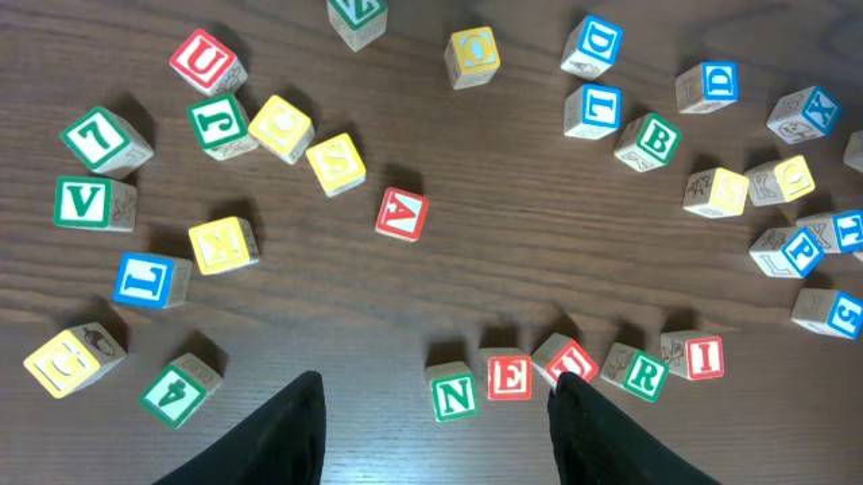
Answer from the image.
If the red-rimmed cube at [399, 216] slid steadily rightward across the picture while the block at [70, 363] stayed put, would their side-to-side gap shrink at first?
no

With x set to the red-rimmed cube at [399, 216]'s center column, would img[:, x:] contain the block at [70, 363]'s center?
no

